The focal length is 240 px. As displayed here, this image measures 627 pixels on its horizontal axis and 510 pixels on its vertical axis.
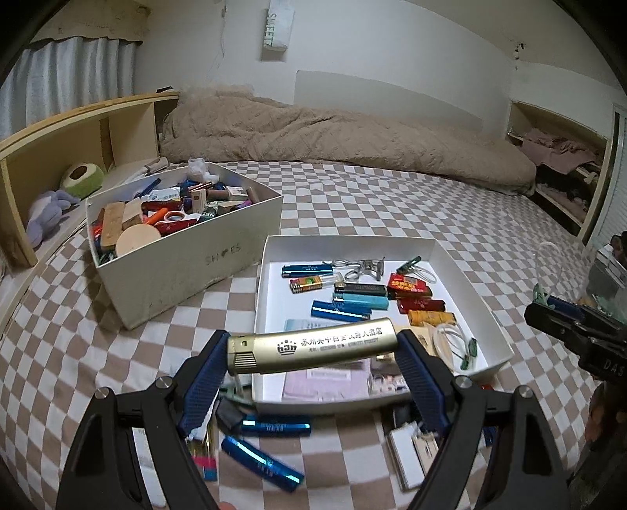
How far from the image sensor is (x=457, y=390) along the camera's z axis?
0.211 feet

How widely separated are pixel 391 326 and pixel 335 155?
0.897m

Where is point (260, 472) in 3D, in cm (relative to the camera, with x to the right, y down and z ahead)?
(-4.5, 18.0, 15.3)

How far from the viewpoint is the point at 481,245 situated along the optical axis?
0.514m

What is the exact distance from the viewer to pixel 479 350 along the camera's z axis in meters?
0.273

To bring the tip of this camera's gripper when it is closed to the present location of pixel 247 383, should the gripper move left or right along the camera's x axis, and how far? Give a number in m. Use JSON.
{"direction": "left", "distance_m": 0.067}

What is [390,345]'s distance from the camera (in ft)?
0.348

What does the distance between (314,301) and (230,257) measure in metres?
0.147

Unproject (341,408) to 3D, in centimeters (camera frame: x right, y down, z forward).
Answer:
(2.9, 13.2, 19.8)

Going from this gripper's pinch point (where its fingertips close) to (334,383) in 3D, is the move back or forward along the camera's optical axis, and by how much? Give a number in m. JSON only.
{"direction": "forward", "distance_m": 0.107}

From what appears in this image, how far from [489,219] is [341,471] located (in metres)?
0.844

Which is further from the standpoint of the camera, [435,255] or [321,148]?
[321,148]

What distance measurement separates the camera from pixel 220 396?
0.657 ft

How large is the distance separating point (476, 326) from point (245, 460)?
0.345 metres

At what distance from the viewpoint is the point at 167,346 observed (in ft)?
0.815

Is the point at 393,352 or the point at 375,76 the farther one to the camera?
the point at 375,76

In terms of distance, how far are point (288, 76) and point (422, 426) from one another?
4.271 ft

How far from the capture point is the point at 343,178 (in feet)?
2.415

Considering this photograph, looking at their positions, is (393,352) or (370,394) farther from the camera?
(370,394)

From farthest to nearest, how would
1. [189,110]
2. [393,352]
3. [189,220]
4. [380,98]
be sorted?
[380,98] → [189,110] → [189,220] → [393,352]

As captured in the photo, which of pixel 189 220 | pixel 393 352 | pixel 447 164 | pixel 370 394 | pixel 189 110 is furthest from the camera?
pixel 447 164

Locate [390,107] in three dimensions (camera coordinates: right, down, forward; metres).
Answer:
(0.413, -0.835, 0.996)

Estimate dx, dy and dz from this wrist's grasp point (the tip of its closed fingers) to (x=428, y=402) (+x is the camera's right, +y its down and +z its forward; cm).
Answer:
(4.3, 1.4, -6.0)

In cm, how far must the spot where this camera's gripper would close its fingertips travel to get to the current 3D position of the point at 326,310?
18.7

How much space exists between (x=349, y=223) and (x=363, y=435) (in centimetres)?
42.6

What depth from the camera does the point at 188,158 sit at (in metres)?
0.758

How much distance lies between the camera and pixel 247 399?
212 mm
